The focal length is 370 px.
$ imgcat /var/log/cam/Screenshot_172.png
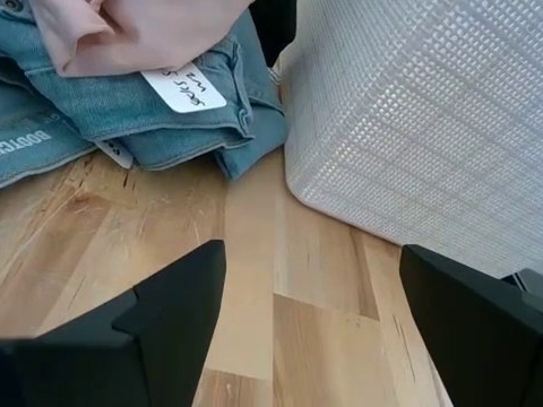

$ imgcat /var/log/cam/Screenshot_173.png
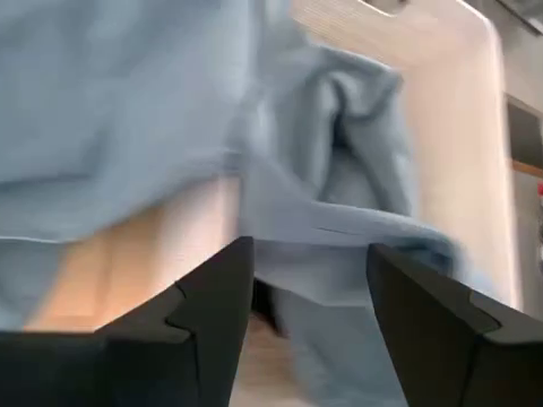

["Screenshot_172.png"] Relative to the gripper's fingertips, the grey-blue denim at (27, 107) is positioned 15.7 cm to the left, 3.4 cm up and 12.6 cm forward.
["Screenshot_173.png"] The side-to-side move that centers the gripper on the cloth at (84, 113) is 16.7 cm to the left.
